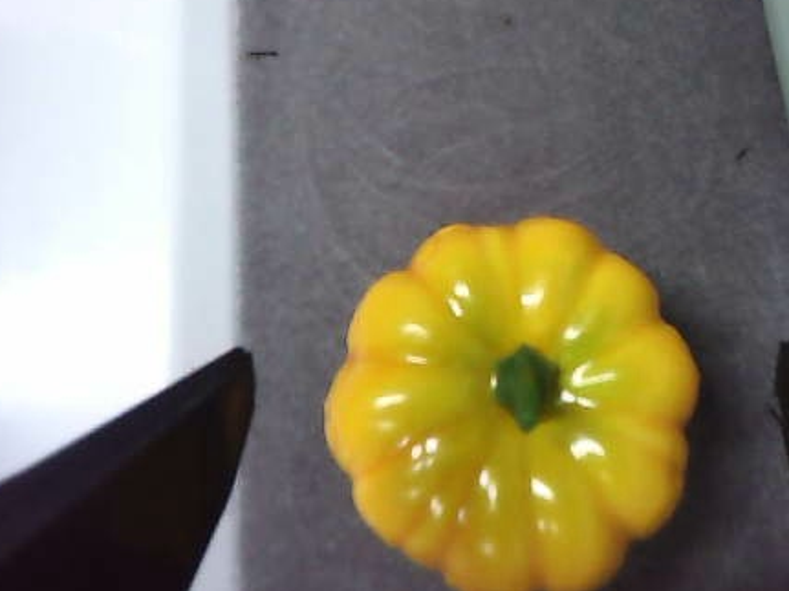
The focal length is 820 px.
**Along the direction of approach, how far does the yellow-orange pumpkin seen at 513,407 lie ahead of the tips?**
30 millimeters.

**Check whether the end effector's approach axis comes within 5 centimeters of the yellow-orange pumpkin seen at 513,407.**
Yes.

